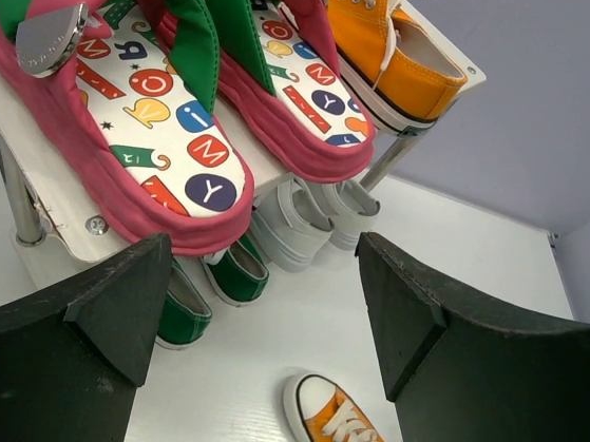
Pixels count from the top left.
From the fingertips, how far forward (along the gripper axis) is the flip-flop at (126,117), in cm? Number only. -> 8.9
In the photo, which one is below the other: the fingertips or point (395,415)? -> Point (395,415).
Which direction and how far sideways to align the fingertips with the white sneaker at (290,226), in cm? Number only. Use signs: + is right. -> 1.9
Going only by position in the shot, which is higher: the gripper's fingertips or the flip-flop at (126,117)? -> The flip-flop at (126,117).
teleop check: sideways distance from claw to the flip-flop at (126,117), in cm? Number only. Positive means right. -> -7.6
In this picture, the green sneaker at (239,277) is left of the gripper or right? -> left
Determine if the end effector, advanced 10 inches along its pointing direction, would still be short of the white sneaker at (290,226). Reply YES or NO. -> NO.
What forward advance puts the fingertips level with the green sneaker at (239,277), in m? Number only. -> 0.144
